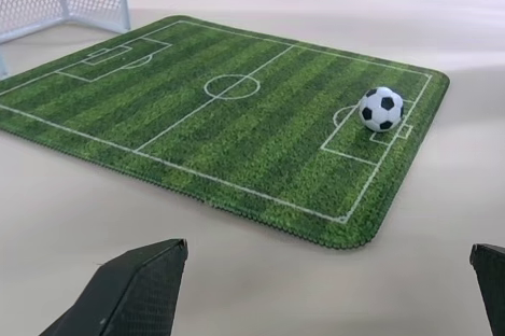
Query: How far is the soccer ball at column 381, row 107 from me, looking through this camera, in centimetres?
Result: From where the picture was taken, the soccer ball at column 381, row 107 is about 21.3 centimetres away.
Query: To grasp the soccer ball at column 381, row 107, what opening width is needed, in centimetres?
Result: To grasp the soccer ball at column 381, row 107, the gripper must open about 2.3 centimetres.
